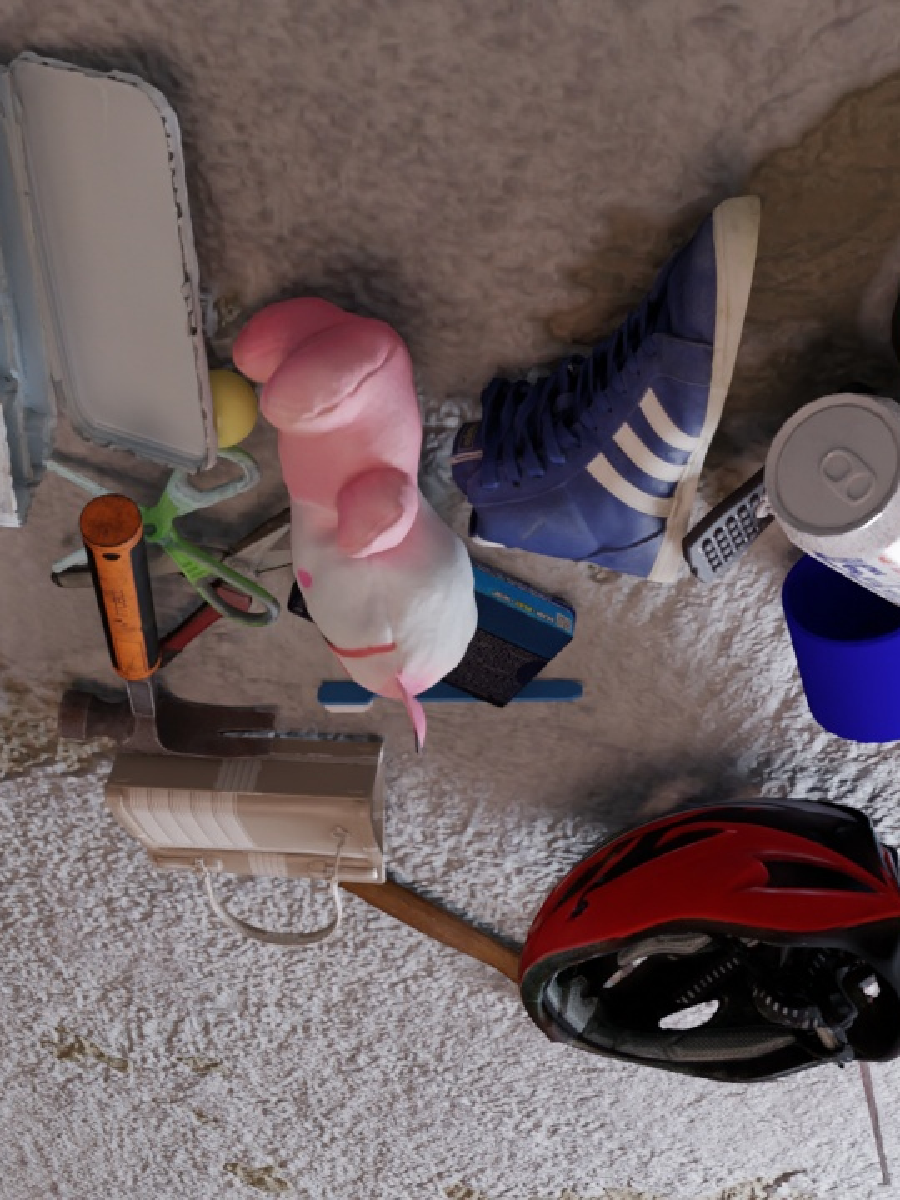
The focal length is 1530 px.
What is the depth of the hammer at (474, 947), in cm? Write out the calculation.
Edge pixels: (342, 882), (560, 1038)
Physical size across the line of sight ≈ 20.5 cm
Size in pixels = sqrt((560 - 342)^2 + (1038 - 882)^2) = 268 px
Depth = focal length * physical size / size in pixels = 1530 * 20.5 / 268 = 117.0 cm
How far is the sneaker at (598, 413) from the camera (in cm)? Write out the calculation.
Edge pixels: (737, 196), (642, 578)
Physical size across the line of sight ≈ 18.4 cm
Size in pixels = sqrt((737 - 642)^2 + (578 - 196)^2) = 394 px
Depth = focal length * physical size / size in pixels = 1530 * 18.4 / 394 = 71.5 cm
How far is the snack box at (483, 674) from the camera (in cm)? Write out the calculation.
Edge pixels: (317, 692), (581, 686)
Physical size across the line of sight ≈ 15.3 cm
Size in pixels = sqrt((581 - 317)^2 + (692 - 686)^2) = 264 px
Depth = focal length * physical size / size in pixels = 1530 * 15.3 / 264 = 88.7 cm
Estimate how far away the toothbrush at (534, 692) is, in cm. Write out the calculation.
Edge pixels: (316, 696), (582, 693)
Physical size across the line of sight ≈ 16.6 cm
Size in pixels = sqrt((582 - 316)^2 + (696 - 693)^2) = 266 px
Depth = focal length * physical size / size in pixels = 1530 * 16.6 / 266 = 95.5 cm
